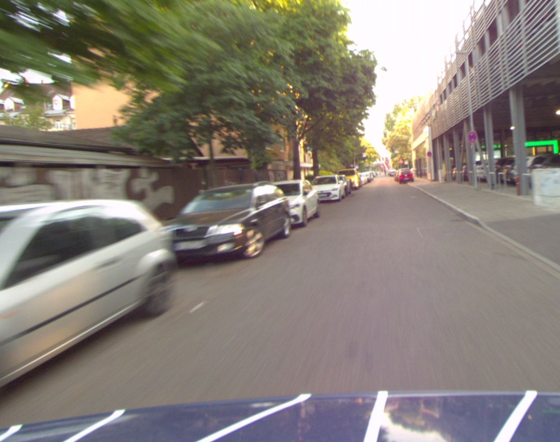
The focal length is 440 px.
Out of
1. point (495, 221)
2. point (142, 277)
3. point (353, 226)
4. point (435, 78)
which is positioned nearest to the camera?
point (142, 277)

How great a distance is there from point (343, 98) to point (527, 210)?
11.8 meters

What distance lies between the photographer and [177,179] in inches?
631

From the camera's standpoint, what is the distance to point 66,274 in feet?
15.3

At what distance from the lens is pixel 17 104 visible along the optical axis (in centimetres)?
865

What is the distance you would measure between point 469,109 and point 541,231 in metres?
16.3

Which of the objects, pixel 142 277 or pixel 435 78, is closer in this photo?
pixel 142 277

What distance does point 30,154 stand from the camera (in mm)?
12115

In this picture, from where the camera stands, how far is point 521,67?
1396 centimetres

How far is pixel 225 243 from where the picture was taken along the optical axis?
8.28m

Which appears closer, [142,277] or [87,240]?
[87,240]

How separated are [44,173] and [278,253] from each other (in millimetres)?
6253

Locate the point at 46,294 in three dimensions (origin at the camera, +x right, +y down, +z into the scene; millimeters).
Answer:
(-1769, 559, 4157)

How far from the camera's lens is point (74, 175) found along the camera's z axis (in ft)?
36.9

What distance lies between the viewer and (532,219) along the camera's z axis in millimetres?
10387

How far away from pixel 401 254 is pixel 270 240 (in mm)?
3082

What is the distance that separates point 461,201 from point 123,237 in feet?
49.3

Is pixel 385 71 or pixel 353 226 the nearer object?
pixel 353 226

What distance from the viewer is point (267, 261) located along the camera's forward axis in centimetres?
921

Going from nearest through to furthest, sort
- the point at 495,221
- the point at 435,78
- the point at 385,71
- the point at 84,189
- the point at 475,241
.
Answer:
1. the point at 475,241
2. the point at 495,221
3. the point at 84,189
4. the point at 385,71
5. the point at 435,78

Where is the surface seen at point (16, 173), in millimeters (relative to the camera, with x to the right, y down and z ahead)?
(-4804, -979, 9794)

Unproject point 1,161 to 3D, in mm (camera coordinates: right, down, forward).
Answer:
(-4976, -1198, 9631)

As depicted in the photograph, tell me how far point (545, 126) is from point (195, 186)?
3860cm
